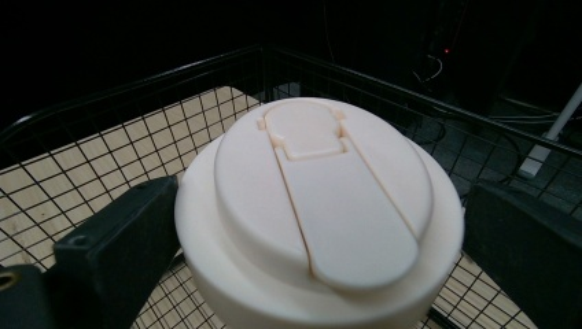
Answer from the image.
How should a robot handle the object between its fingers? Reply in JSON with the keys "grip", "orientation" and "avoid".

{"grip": "hold the sides with gentle, even pressure", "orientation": "keep it upright in case there is something inside", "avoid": "catching or lifting the flip-up tab"}

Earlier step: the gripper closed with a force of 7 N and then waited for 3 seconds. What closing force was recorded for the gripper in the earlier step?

The gripper closed with a force of 7 N.

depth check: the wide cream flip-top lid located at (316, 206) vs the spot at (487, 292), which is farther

the spot at (487, 292)

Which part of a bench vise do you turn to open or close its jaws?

You turn the bar attached to its screw, which moves the sliding jaw.

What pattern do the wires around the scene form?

The thin black wires cross to form a grid of small open squares.

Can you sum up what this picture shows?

A close-up of a pale container with a flip-top lid between two dark gripper fingers, above a black wire basket in a dim room.

